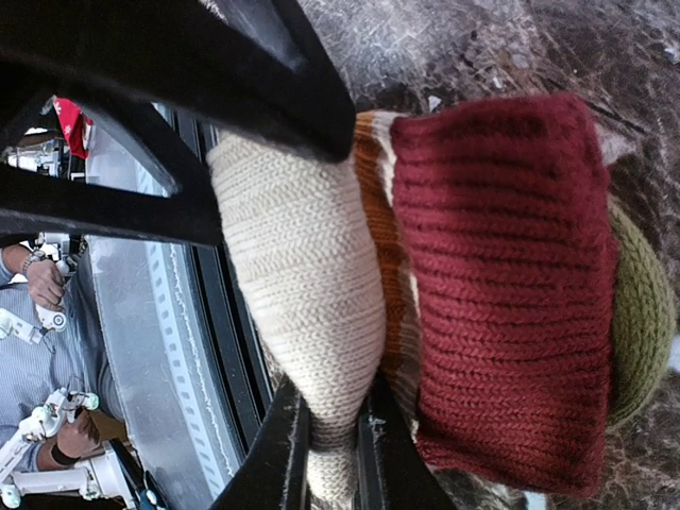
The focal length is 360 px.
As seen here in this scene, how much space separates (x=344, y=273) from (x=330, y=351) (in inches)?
0.59

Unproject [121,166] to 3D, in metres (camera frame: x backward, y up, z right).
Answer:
(-0.291, 0.083, -0.191)

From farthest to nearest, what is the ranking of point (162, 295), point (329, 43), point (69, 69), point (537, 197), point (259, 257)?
point (162, 295)
point (329, 43)
point (259, 257)
point (537, 197)
point (69, 69)

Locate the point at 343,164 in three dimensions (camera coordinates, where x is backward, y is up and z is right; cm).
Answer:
(-6.6, 1.7, 0.3)

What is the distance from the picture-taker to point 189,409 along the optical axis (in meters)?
0.21

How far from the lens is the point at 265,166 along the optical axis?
67mm

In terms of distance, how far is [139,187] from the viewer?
0.790ft

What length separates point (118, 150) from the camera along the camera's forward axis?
0.30 m

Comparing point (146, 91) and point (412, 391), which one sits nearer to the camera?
point (146, 91)

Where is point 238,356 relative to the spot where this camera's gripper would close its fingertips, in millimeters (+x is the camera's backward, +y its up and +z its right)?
(-75, -15, -42)

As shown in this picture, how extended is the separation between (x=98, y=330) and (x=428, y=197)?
937 millimetres

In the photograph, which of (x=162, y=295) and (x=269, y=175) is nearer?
(x=269, y=175)

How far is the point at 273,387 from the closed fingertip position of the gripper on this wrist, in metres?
0.07

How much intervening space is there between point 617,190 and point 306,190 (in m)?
0.06

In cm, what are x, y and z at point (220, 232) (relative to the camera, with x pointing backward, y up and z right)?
(-8.6, 0.6, -2.7)

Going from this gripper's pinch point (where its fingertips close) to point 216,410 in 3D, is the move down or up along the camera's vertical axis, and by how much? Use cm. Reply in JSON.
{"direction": "down", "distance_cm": 5.4}

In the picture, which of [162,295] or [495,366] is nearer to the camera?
[495,366]

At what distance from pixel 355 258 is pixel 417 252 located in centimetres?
1.2

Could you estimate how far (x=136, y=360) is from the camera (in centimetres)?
31.8

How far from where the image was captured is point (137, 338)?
299 millimetres

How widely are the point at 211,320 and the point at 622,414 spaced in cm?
17.1

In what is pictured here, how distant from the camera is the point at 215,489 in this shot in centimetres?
20.8

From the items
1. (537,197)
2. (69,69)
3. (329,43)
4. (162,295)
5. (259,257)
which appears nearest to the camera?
(69,69)

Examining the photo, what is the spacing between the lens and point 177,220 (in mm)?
78

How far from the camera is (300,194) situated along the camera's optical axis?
66mm

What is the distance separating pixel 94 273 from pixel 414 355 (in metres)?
0.61

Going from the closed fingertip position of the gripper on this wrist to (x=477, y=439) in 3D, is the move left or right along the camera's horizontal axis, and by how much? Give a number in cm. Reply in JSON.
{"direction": "right", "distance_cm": 2.7}
